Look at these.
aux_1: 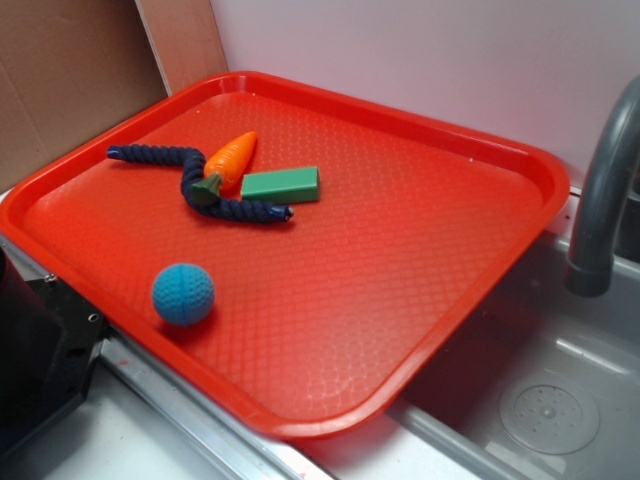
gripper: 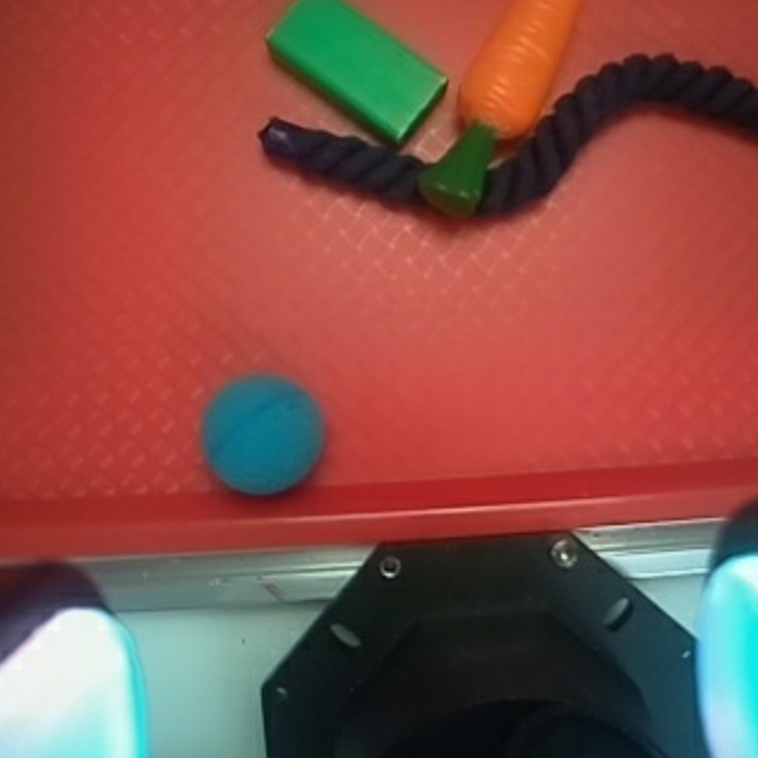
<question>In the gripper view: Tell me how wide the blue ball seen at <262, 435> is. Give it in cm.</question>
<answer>~4.0 centimetres.</answer>
